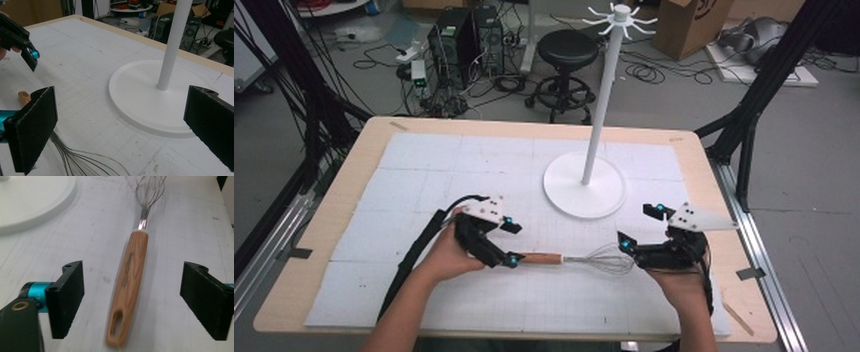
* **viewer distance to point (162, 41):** 1.719 meters
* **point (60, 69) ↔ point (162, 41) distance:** 1.549 meters
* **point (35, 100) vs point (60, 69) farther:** point (60, 69)
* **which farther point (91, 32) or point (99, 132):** point (91, 32)
